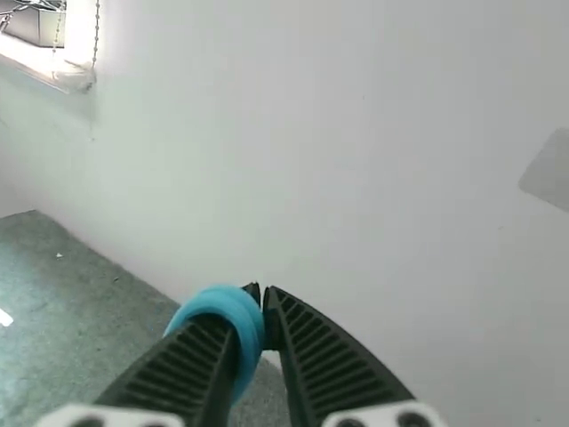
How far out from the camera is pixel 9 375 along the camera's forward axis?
1.383ft

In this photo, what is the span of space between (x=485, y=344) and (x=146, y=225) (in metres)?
0.45

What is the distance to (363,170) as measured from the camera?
404 millimetres

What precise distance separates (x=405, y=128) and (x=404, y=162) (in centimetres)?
3.2

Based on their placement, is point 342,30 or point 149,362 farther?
point 342,30

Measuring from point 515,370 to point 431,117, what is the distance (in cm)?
25.9

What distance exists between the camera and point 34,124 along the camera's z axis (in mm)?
619

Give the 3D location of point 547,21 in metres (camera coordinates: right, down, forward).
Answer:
(0.192, -0.146, 0.304)

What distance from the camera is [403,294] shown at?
0.42 m

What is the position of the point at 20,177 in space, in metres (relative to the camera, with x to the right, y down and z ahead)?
(-0.459, -0.061, 0.673)

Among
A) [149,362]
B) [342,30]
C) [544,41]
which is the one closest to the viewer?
[149,362]

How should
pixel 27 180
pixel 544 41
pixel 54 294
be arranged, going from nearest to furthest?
pixel 544 41 → pixel 54 294 → pixel 27 180

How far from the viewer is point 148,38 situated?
0.48 m

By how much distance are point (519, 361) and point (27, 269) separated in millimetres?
610

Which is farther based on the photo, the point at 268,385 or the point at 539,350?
the point at 268,385

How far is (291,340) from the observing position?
0.10 meters

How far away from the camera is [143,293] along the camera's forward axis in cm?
57.2

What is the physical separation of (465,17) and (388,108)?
0.09 meters

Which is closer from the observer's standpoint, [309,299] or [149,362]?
[149,362]

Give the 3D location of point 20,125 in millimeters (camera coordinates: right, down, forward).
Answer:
(-435, -140, 636)

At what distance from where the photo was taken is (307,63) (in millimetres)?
399

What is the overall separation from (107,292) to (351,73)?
43.1 centimetres

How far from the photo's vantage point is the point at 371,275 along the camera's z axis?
0.43 meters
